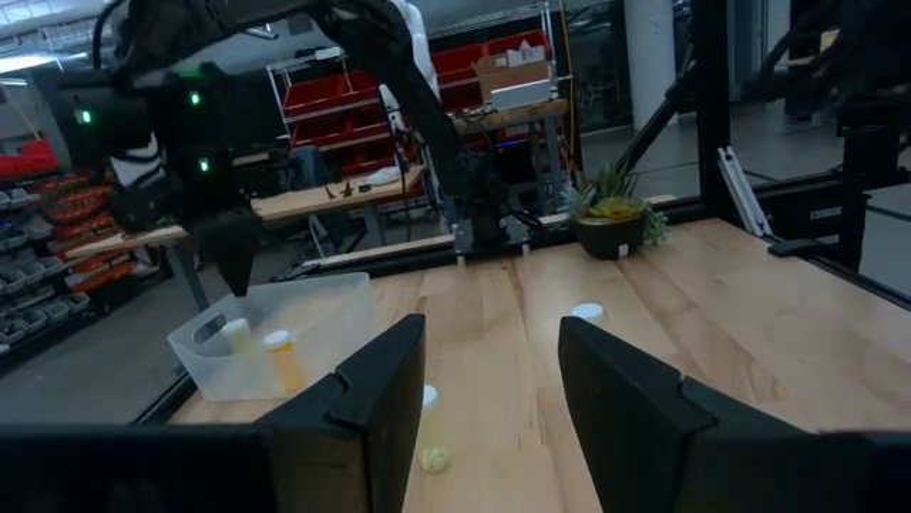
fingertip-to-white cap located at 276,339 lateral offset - Left by 20 centimetres
